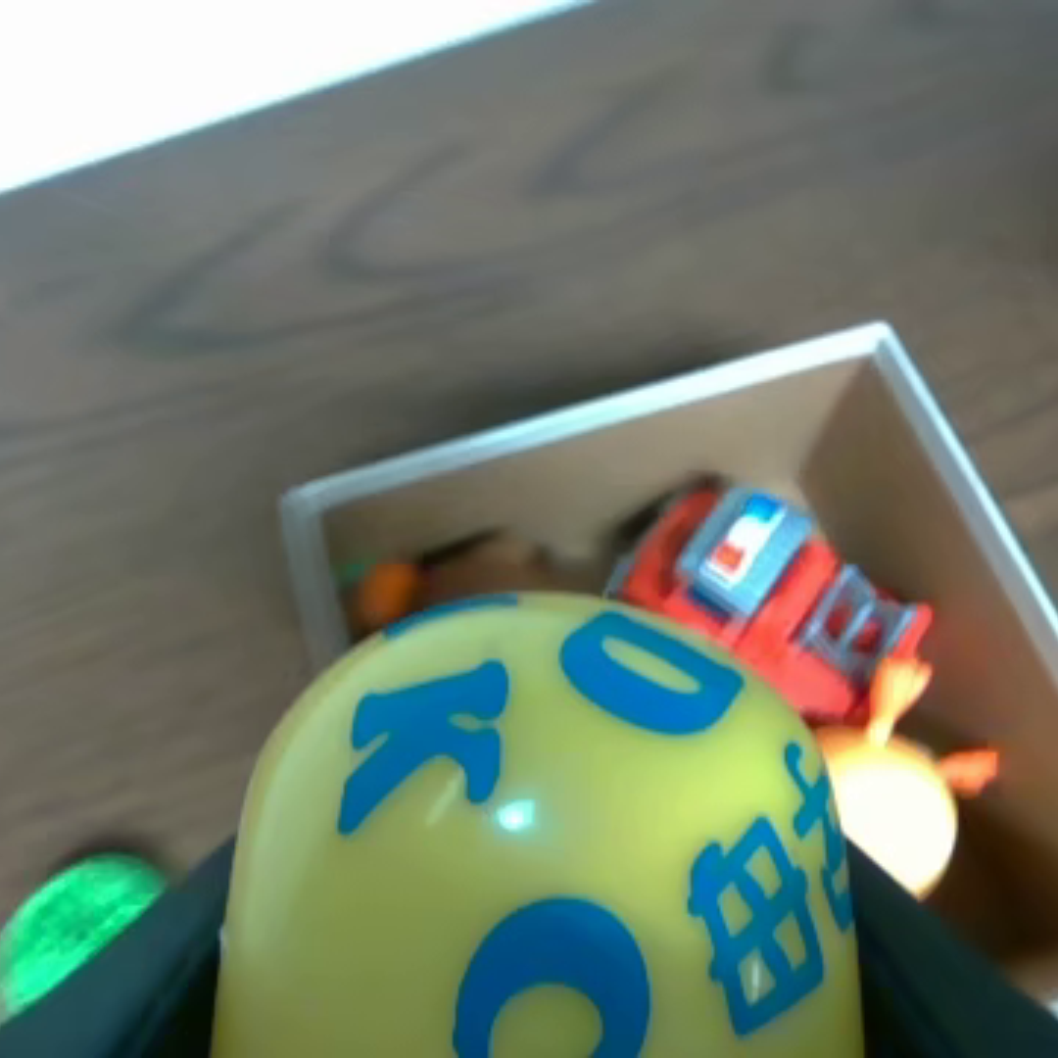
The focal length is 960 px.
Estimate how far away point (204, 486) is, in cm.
37.8
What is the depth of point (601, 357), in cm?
40.5
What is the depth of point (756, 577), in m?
0.286
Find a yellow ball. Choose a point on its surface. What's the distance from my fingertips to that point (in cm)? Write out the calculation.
Where the fingertips would meet: pixel (514, 869), depth ≈ 9.5 cm
Yellow ball: pixel (539, 880), depth ≈ 6.3 cm
Ahead = object depth − fingertip depth = 6.3 − 9.5 = -3.2 cm
Right of the fingertips ≈ 0.2 cm
Down from the fingertips ≈ -1.1 cm
Straight-line distance = √(ahead² + right² + down²) = √((-3.2)² + 0.2² + (-1.1)²) = 3.4 cm
